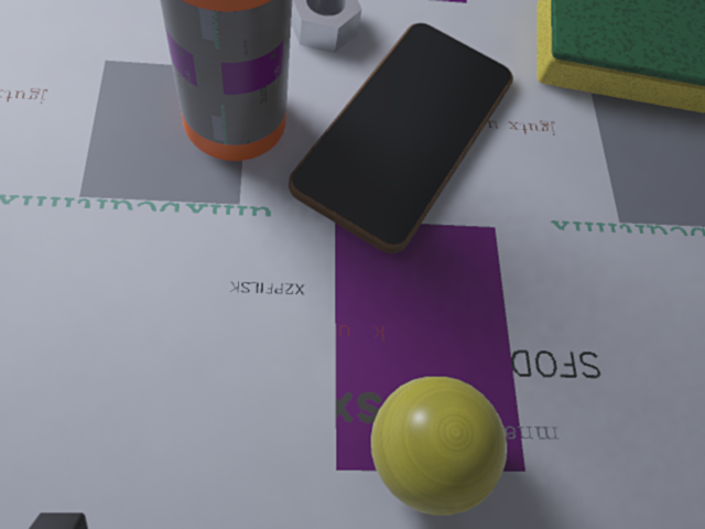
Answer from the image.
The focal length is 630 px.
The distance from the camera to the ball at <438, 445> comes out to twenty-four centimetres.
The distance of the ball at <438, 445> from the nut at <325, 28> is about twenty-five centimetres.
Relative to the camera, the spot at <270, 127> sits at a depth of thirty-three centimetres.
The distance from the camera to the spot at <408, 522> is twenty-eight centimetres.
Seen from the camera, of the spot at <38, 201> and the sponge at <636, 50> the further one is the sponge at <636, 50>.
